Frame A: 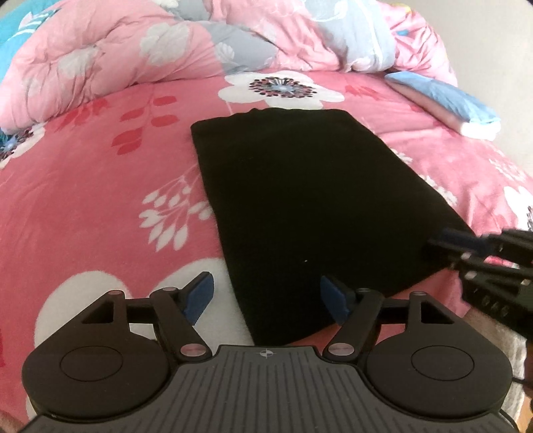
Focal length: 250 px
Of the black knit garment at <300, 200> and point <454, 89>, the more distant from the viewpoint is point <454, 89>.
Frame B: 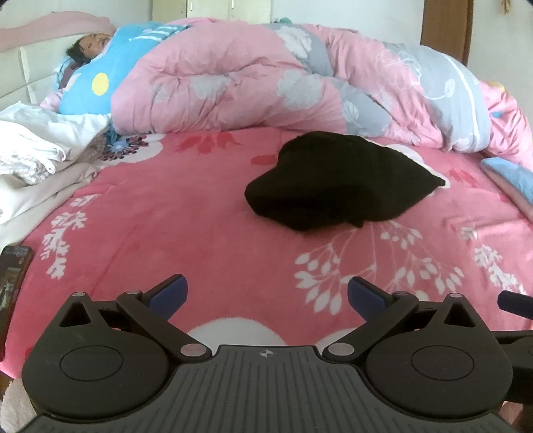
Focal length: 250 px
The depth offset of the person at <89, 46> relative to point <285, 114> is 21.0 cm.
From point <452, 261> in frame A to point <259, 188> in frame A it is 17.4 cm.
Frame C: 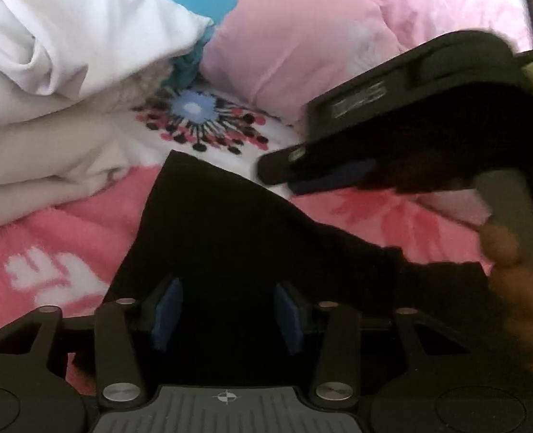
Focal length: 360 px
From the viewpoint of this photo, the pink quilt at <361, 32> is 24.4 cm away.
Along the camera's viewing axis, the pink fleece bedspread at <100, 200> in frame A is 21.5 cm out.
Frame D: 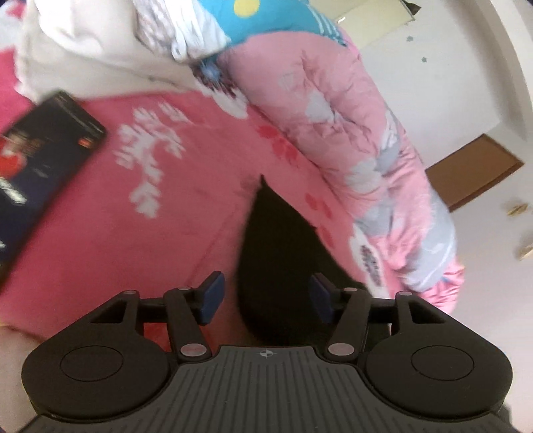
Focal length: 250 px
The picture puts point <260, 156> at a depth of 41.4 cm.
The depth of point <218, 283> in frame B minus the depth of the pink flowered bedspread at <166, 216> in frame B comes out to -6.9 cm.
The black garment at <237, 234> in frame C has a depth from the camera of 19.5 cm.
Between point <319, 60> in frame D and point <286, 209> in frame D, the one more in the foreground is point <286, 209> in frame D.
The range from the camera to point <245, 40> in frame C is 24.5 cm.
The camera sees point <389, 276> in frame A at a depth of 17.0 cm.
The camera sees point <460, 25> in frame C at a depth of 26.8 cm.
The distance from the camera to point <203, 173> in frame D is 26.4 cm.
